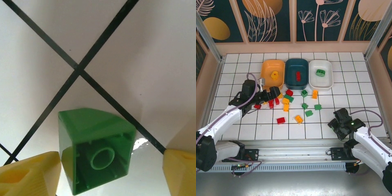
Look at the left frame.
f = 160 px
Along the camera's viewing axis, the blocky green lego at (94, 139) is 70 mm out.
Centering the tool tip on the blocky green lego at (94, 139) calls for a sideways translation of 8 mm to the left.
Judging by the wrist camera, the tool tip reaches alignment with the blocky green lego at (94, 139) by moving up.
